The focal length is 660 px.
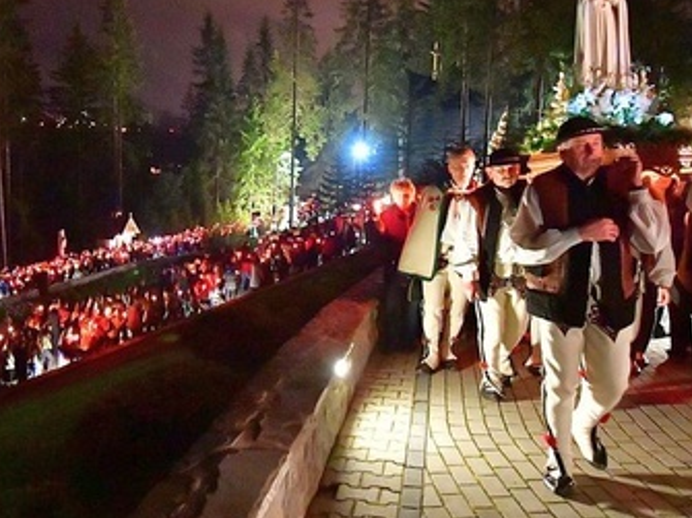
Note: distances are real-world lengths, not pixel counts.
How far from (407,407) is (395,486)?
1.51 meters

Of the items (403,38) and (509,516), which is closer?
(509,516)

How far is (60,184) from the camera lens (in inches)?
1921

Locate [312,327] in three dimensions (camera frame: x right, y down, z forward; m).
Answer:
(-0.37, 0.66, 6.58)

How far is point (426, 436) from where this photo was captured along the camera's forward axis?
5.51 meters

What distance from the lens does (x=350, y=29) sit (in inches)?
2076

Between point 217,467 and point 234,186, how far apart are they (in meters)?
47.2

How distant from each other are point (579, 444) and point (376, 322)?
10.9 feet

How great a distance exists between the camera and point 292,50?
48661mm

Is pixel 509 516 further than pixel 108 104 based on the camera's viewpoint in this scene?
No

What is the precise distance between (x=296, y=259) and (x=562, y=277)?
48.1 feet

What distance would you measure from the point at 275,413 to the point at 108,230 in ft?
151

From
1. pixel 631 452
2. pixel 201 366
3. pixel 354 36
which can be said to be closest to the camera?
pixel 631 452

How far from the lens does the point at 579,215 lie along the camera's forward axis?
452 centimetres

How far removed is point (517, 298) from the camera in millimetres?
6511

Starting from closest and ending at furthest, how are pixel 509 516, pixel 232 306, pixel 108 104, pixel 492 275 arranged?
pixel 509 516 → pixel 492 275 → pixel 232 306 → pixel 108 104

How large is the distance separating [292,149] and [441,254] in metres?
38.0

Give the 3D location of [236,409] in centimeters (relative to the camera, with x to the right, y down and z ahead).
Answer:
(-76, 100, 444)

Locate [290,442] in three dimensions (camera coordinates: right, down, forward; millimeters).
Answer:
(-343, 1030, 3813)

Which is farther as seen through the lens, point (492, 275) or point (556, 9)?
point (556, 9)

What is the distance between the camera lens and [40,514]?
17.2 feet

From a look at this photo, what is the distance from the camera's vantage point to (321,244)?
19.7 m

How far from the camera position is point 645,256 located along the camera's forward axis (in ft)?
16.4
